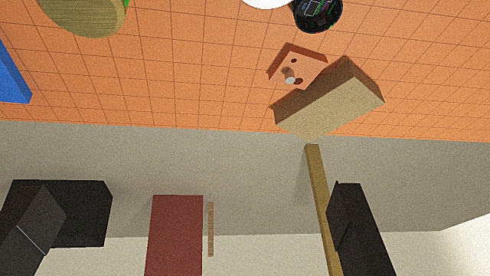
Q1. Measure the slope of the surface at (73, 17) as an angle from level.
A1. 0°

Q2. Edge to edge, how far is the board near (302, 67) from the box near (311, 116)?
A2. 1.0 cm

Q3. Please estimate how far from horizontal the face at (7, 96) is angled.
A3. 0°

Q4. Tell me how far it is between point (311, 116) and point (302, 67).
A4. 9.9 cm

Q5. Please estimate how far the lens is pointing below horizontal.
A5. 32°

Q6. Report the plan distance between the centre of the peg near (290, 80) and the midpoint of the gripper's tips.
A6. 22.2 cm

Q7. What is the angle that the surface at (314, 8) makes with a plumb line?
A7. 90°

